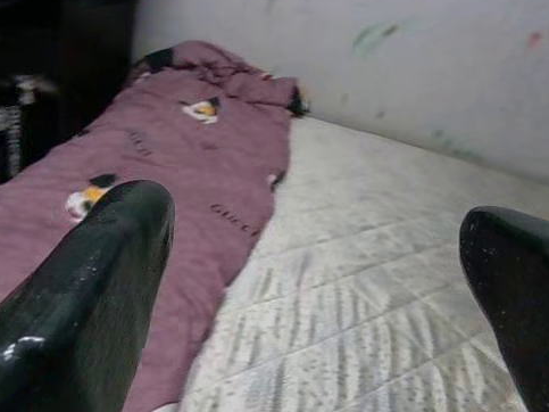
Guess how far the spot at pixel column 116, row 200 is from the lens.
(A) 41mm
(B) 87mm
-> B
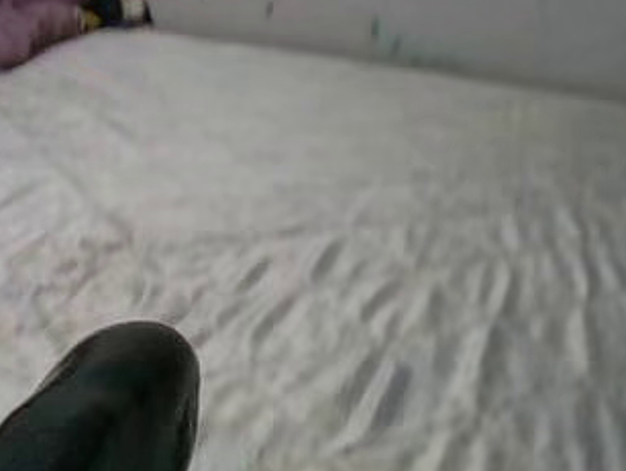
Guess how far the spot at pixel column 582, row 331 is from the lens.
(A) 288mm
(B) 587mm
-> B
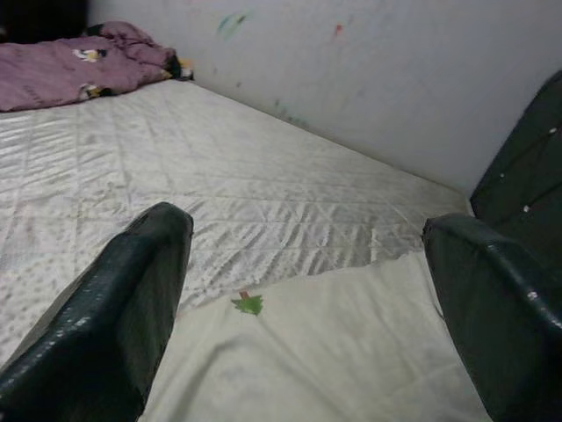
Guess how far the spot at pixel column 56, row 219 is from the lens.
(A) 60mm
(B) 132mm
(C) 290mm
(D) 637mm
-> D
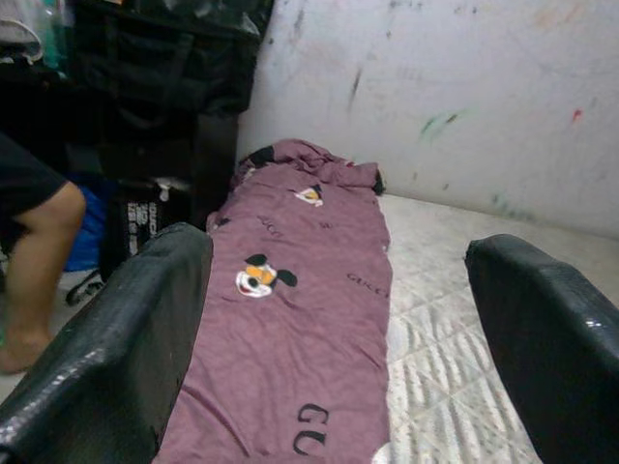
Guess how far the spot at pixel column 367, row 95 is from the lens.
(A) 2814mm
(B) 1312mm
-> B
